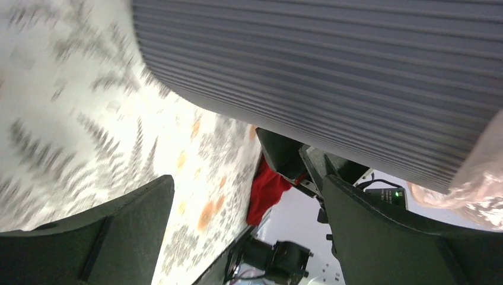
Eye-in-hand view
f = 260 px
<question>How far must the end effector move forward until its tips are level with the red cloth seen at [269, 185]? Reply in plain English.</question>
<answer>The gripper's remaining advance to be level with the red cloth is 204 mm.</answer>
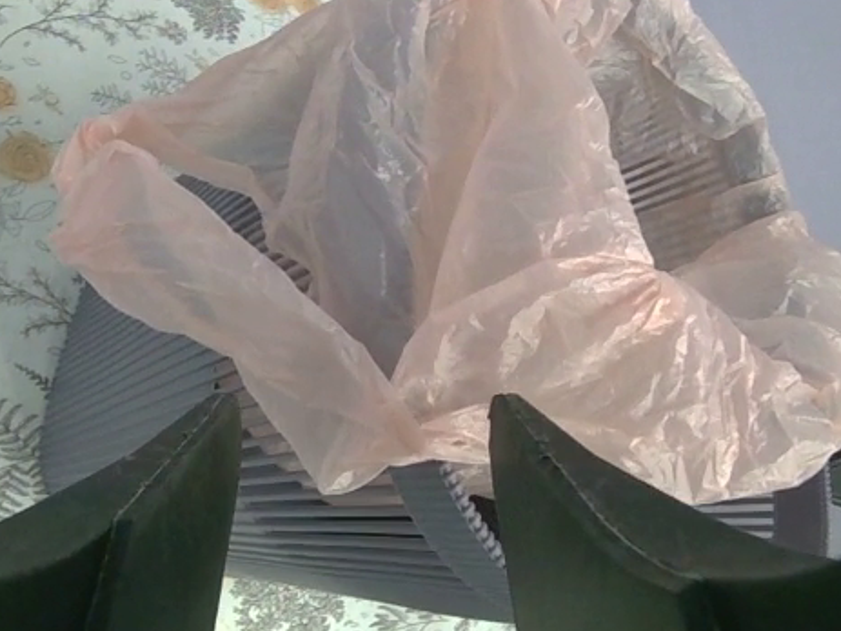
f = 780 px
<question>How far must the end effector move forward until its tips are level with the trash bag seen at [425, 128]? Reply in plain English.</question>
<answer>The gripper's remaining advance to be level with the trash bag is 67 mm.</answer>
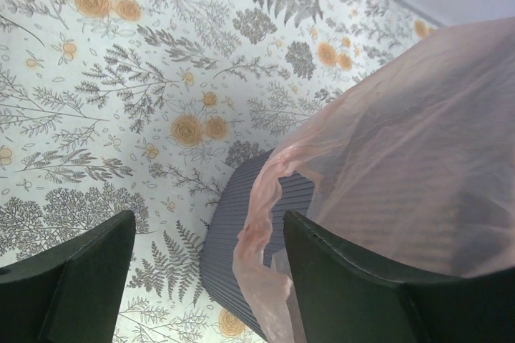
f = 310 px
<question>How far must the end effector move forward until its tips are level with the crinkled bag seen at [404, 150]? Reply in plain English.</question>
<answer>The gripper's remaining advance to be level with the crinkled bag is 15 mm.</answer>
